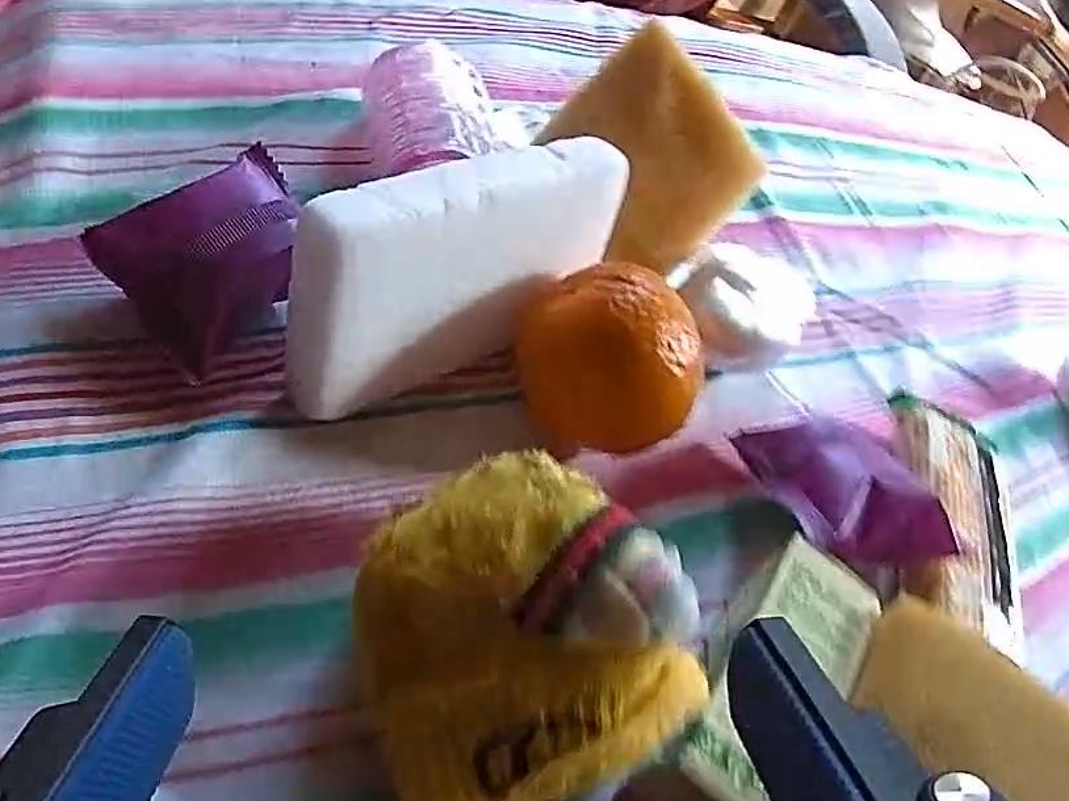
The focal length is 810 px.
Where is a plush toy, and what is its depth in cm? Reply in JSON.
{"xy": [523, 645], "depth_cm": 14.1}
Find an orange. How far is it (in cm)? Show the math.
Pixel: (610, 357)
Endpoints: (577, 270), (642, 451)
Apparent size = √((642 - 577)² + (451 - 270)²) = 192 px
Physical size ≈ 4.9 cm
Depth = focal length · physical size / apparent size = 810 · 4.9 / 192 = 20.7 cm
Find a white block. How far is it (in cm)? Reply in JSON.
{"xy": [451, 264], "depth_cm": 18.7}
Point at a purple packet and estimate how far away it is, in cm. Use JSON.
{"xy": [202, 259], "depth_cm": 18.8}
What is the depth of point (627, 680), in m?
0.142
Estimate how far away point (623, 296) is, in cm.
19.7
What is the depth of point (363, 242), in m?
0.165
